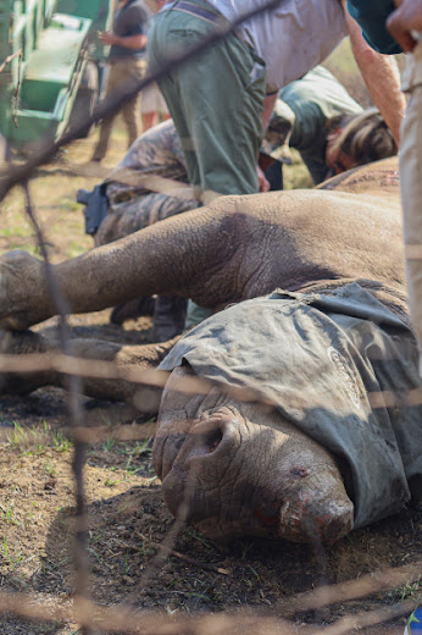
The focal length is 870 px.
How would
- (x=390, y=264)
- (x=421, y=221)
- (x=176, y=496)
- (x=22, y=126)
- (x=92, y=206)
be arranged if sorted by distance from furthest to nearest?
1. (x=22, y=126)
2. (x=92, y=206)
3. (x=390, y=264)
4. (x=176, y=496)
5. (x=421, y=221)

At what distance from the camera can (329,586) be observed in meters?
2.25

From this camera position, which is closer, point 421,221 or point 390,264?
point 421,221

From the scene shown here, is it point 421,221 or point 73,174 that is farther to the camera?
point 421,221

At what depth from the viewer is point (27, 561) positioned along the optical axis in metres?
2.38

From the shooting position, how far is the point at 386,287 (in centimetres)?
289

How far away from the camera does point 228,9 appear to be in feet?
12.1

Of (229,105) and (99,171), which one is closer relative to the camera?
(99,171)

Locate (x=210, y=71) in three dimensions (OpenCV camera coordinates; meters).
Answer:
(0.00, -1.05, 3.72)

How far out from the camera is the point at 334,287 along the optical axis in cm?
295

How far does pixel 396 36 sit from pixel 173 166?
3.68 m

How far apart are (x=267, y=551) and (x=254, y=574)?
4.4 inches

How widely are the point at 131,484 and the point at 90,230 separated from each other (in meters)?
2.53

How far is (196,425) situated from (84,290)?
5.21 ft

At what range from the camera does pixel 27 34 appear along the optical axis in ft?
28.4

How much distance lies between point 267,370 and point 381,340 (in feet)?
1.38

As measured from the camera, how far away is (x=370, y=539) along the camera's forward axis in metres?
2.51

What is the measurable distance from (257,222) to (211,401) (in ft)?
4.51

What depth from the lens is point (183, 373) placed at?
2.42m

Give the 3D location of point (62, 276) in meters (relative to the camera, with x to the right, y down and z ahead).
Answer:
(-0.63, -0.17, 3.74)

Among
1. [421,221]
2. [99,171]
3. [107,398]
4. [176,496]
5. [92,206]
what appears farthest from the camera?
[92,206]

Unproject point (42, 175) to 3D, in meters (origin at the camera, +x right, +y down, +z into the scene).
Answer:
(-0.20, -0.17, 1.05)

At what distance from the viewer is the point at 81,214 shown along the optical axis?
7522mm
